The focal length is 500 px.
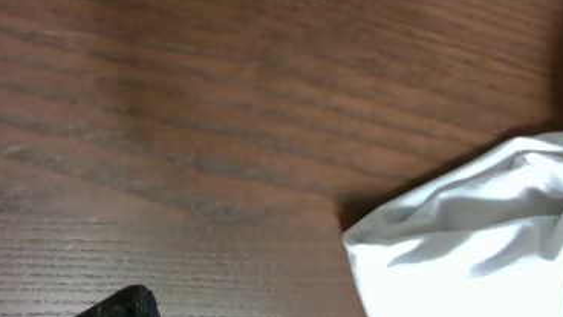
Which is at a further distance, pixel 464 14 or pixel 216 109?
pixel 464 14

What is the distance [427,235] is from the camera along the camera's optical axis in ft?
0.72

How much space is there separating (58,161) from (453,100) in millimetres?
180

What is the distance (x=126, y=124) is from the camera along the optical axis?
21.3cm

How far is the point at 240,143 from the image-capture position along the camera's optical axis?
0.22m

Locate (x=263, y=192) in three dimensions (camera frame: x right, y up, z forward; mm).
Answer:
(-7, -15, 228)

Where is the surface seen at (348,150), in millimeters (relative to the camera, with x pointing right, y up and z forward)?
(32, 4, 236)

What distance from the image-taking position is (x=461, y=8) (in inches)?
9.51

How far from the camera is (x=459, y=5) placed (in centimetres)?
24.1

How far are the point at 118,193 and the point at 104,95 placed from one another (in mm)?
40

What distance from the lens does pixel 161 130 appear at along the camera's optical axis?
0.22m

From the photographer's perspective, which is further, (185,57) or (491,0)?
(491,0)

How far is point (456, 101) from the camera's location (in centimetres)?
24.6

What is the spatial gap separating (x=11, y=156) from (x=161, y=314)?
0.281 ft

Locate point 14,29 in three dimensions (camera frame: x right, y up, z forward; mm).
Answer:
(-98, 48, 201)

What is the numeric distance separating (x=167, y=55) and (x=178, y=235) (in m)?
0.07

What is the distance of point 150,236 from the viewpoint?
220 mm

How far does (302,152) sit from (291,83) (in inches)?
1.25

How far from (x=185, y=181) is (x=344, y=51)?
9.2 centimetres

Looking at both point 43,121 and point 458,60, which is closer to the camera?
point 43,121

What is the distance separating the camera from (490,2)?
9.64 inches
